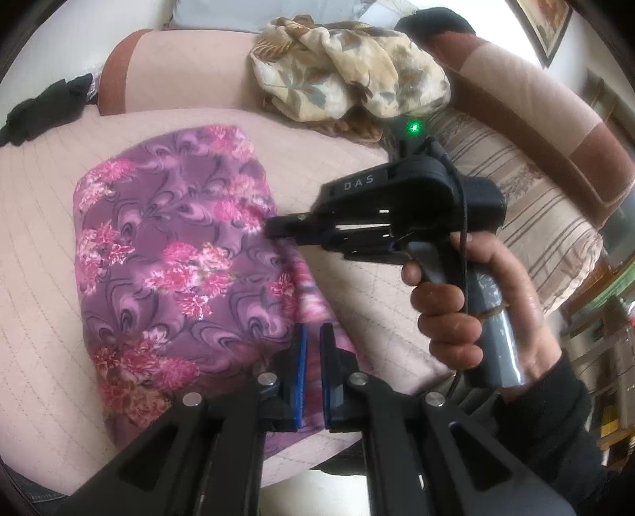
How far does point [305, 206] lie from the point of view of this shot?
approx. 32.9 cm

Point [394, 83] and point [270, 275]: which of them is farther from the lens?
point [394, 83]

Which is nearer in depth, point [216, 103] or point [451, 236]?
point [451, 236]

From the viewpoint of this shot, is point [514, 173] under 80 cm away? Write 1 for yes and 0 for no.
1

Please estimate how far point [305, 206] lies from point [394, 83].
approx. 38.8 cm

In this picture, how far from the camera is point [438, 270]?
approx. 14.0 cm

